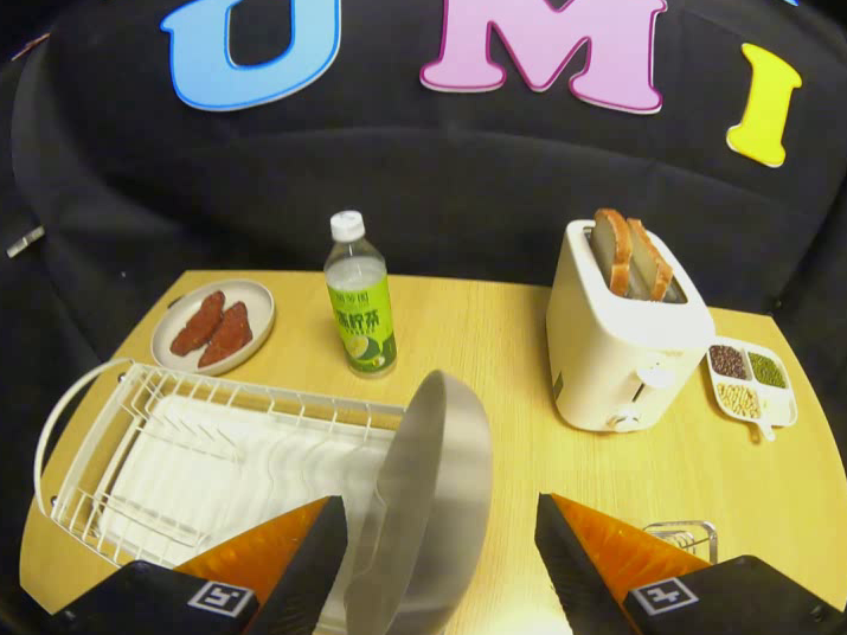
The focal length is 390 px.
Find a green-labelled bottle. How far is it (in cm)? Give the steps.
Pixel: (359, 296)
Opposite edges: (330, 299), (388, 287)
Span in pixels = √((388 − 330)² + (299 − 287)²) = 59 px
Real span ≈ 5.7 cm
Depth = focal length × real span ÷ span in pixels = 390 × 5.7 ÷ 59 = 37.7 cm
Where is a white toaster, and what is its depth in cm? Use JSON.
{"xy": [622, 356], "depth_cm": 29.8}
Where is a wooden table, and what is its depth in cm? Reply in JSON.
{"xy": [499, 327], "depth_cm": 50.9}
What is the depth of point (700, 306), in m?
0.307
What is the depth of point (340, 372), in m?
0.450
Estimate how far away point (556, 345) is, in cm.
43.4
